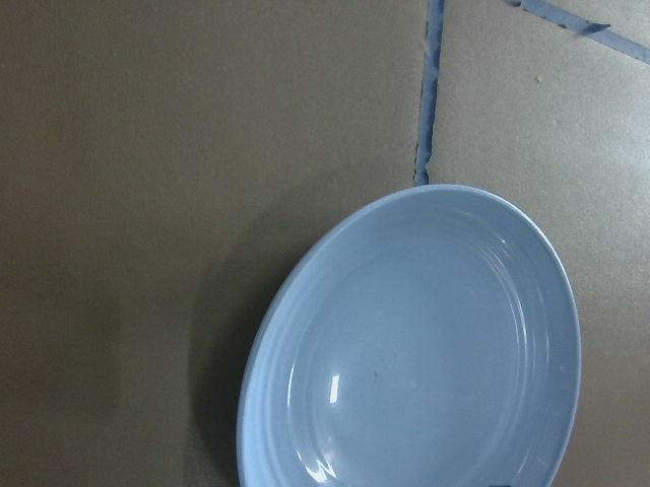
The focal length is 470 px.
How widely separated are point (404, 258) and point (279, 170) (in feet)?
0.248

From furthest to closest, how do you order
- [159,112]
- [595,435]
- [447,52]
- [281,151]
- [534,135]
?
[595,435] > [534,135] > [447,52] > [281,151] > [159,112]

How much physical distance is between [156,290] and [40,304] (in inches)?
1.58

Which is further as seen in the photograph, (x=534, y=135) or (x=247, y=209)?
(x=534, y=135)

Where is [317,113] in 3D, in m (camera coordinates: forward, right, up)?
(0.215, -0.004, 0.061)

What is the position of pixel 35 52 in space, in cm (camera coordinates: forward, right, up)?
(16.4, -10.1, 6.8)

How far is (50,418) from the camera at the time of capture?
0.564 feet

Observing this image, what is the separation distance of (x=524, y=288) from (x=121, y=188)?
0.705 feet

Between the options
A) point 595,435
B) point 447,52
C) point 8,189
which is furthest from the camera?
point 595,435

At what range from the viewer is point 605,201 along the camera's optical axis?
317 mm

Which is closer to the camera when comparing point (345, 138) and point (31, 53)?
point (31, 53)

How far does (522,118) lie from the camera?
0.276m

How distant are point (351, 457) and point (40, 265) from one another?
6.29 inches

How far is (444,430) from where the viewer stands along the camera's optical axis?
0.835 ft

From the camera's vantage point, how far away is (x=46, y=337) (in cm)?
17.0

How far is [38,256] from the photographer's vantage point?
16.7 centimetres

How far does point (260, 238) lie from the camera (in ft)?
0.675

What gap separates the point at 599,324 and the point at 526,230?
0.413 ft

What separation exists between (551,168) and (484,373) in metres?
0.131

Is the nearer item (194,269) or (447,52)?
(194,269)

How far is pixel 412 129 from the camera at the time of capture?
0.787 feet

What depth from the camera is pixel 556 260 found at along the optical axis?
10.06 inches

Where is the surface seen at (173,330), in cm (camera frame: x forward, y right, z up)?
(19.1, -6.1, -3.4)
